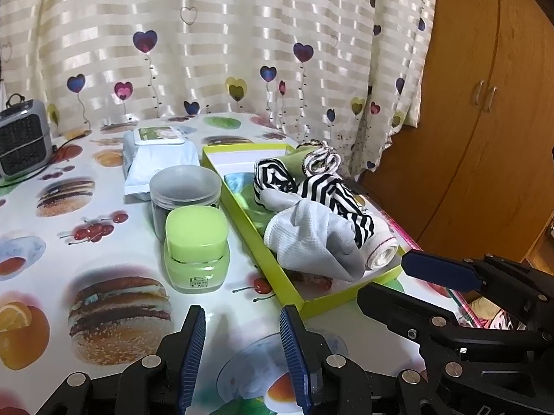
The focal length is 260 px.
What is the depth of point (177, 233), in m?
0.183
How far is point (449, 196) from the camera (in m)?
0.696
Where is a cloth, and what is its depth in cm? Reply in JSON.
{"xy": [309, 238], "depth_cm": 18.8}
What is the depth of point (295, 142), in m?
0.510
